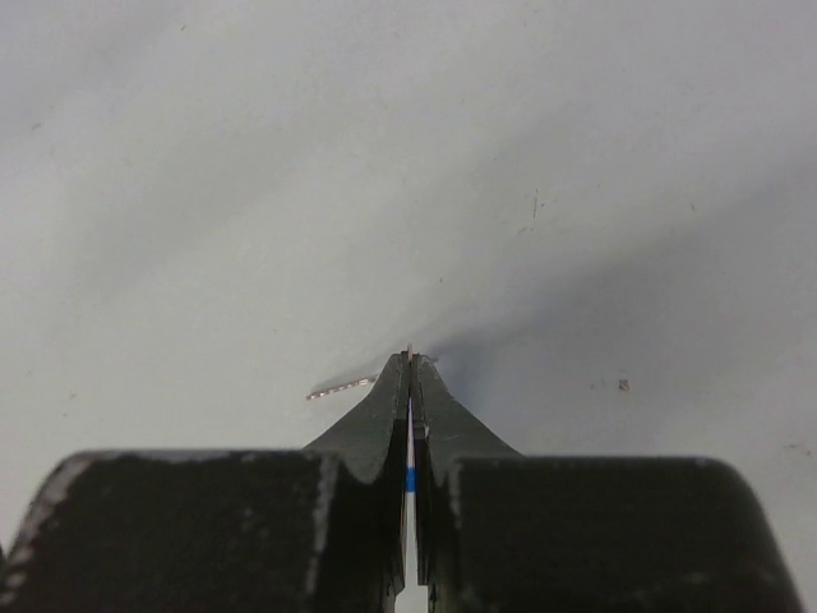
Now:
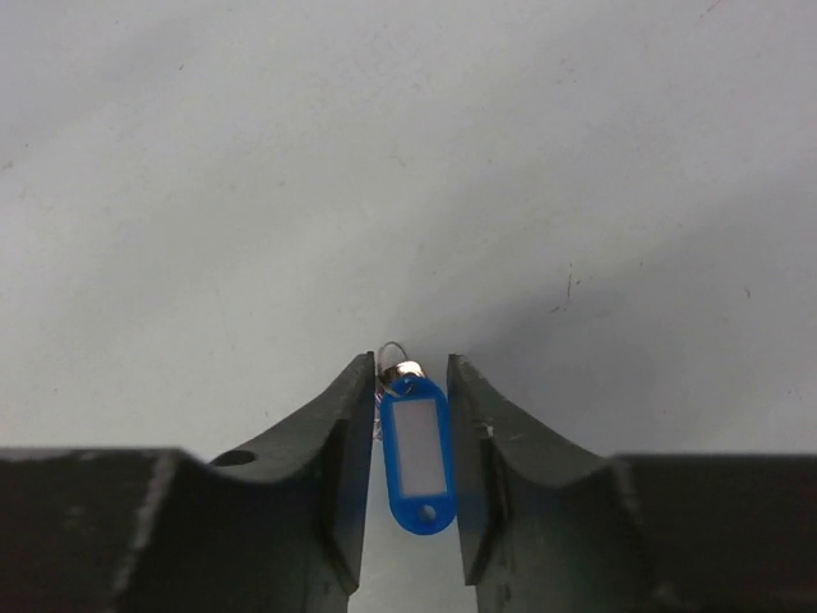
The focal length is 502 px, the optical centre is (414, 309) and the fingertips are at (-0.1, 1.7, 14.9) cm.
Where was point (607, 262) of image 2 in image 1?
[568, 186]
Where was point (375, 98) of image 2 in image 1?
[359, 50]
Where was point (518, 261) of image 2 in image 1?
[491, 189]
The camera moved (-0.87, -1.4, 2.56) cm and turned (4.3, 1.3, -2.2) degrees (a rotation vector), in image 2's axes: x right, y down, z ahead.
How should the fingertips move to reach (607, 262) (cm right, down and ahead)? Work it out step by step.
Match in image 1: (568, 186)
Lens distortion: small
Without the rotation = (568, 186) rotated by (-4.3, -1.3, 2.2) degrees = (557, 232)
Parallax in x = 557 - 607 = -50 px
Pixels from centre = 557 - 414 = 143 px
Depth = (focal length * move right - pixels from centre * move ahead) / parallax = (502 * (-0.87) - 143 * 2.56) / (-50) = (-436.74 - 366.08) / (-50) = -802.82 / (-50) = 16.1 cm
Right of the camera = (x - centre x) * depth / focal length = (607 - 414) * 16.1 / 502 = 6.2 cm
Down from the camera = (y - centre y) * depth / focal length = (262 - 309) * 16.1 / 502 = -1.5 cm
Offset = (right, down, depth) - fingertips = (6.2, -1.5, 16.1) - (-0.1, 1.7, 14.9) = (6.3, -3.2, 1.2) cm
If I closed now, would that point be between the fingertips? no
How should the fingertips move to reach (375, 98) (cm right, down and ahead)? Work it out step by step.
Match in image 1: (359, 50)
Lens distortion: small, but there's too little parallax to triangulate reliably
Estimated depth: about 18.0 cm
Right of the camera = (x - centre x) * depth / focal length = (375 - 414) * 18.0 / 502 = -1.4 cm
Down from the camera = (y - centre y) * depth / focal length = (98 - 309) * 18.0 / 502 = -7.6 cm
Offset = (right, down, depth) - fingertips = (-1.4, -7.6, 18.0) - (-0.1, 1.7, 14.9) = (-1.3, -9.3, 3.1) cm
If I closed now, would that point be between the fingertips? no
